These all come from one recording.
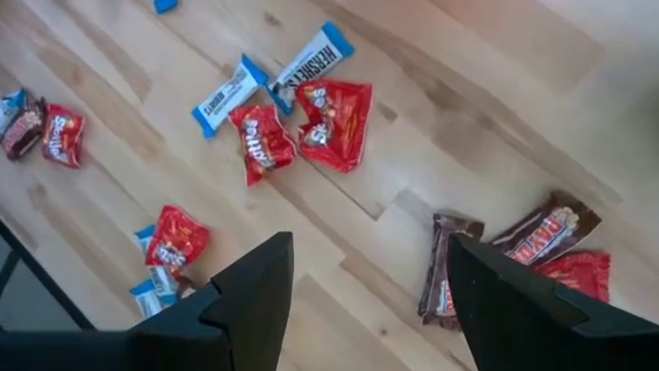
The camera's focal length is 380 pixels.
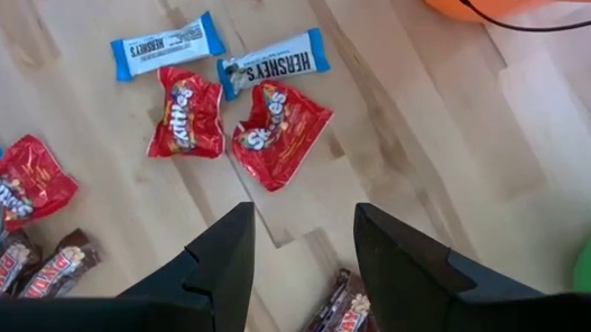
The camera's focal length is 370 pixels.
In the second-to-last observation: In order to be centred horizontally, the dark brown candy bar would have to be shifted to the left.
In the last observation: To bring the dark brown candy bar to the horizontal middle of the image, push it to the right.
